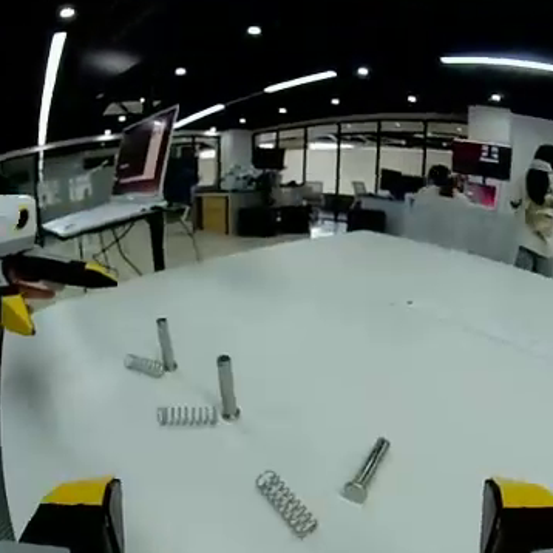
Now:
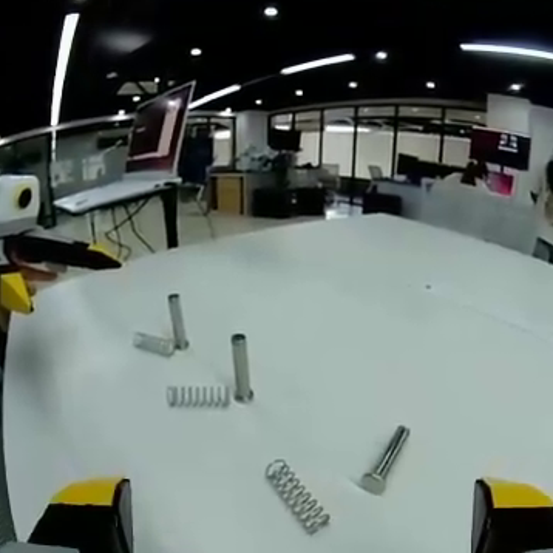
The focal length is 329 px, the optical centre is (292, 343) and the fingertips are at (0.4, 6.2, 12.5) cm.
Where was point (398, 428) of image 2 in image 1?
[379, 439]
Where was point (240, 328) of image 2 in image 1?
[225, 349]
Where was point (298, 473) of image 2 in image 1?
[287, 482]
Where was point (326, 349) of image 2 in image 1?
[310, 367]
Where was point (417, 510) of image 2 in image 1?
[399, 517]
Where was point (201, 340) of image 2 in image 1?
[189, 362]
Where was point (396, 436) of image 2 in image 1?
[376, 447]
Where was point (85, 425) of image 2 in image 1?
[80, 444]
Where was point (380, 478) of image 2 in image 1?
[361, 486]
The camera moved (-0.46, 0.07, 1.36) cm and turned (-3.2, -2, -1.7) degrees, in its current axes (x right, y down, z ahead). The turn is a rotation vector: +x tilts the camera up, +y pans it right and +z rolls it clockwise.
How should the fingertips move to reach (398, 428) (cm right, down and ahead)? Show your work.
Same point in image 1: (379, 439)
Lens distortion: too large to triangulate
Depth: about 22.9 cm
Right of the camera: about 7.9 cm
Down from the camera: about 6.3 cm
Offset = (right, down, depth) - fingertips = (7.9, 6.3, 22.9) - (0.4, 6.2, 12.5) = (7.5, 0.1, 10.4) cm
Would the fingertips close on that exact spot? no
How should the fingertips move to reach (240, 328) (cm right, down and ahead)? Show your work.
Same point in image 1: (225, 349)
Lens distortion: small
Corrected for the turn = (225, 349) rotated by (3.2, 2, 1.7) degrees = (237, 329)
Disparity in x = 237 - 240 = -3 px, too small to triangulate
Depth: about 37.3 cm
Right of the camera = (x - centre x) * depth / focal length = (240 - 292) * 37.3 / 329 = -5.9 cm
Down from the camera = (y - centre y) * depth / focal length = (328 - 343) * 37.3 / 329 = -1.7 cm
Offset = (right, down, depth) - fingertips = (-5.9, -1.7, 37.3) - (0.4, 6.2, 12.5) = (-6.3, -7.9, 24.8) cm
Would the fingertips close on that exact spot? no
